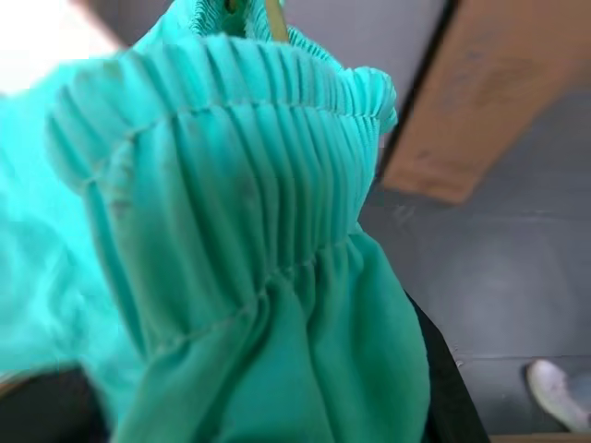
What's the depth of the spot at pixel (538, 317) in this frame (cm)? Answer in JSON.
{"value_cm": 87.8}

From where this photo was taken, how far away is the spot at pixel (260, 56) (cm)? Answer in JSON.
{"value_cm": 6.4}

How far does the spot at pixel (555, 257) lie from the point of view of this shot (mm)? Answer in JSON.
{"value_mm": 959}

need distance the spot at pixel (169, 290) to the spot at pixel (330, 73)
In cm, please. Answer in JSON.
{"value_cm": 5.4}

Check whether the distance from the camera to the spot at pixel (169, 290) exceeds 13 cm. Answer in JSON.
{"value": false}

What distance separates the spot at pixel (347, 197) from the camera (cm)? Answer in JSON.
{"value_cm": 8.0}

